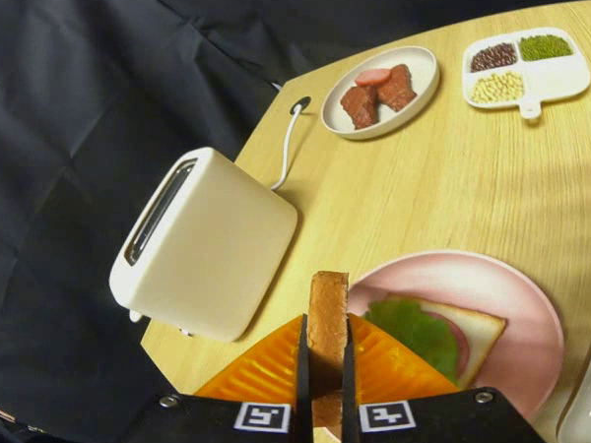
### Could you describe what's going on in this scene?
A gripper with orange fingers is holding a slice of bread above a pink plate, where a sandwich with something green and leafy seems to be in the making. A white toaster stands nearby on a wooden table, along with a dish of reddish-brown pieces that look like meat and a divided white tray of small beans or grains. Dark fabric hangs behind the table.

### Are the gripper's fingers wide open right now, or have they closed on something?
They have closed on something, with a piece of bread pinched between them.

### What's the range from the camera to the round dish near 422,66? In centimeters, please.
approx. 39.0 centimetres

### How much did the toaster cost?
I can't tell what the toaster cost from a photo.

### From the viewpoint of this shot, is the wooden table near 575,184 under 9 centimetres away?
no

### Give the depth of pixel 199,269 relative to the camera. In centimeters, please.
approx. 31.8 centimetres

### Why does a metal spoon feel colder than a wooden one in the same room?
Metal conducts heat away from your hand faster than wood does, so it feels colder even at the same temperature.

